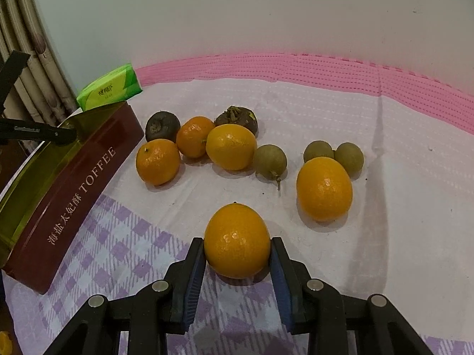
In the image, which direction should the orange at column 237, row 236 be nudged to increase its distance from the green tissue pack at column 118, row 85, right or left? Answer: Right
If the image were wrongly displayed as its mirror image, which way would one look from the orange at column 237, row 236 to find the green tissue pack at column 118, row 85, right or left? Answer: Right
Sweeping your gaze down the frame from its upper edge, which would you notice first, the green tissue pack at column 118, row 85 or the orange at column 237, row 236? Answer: The green tissue pack
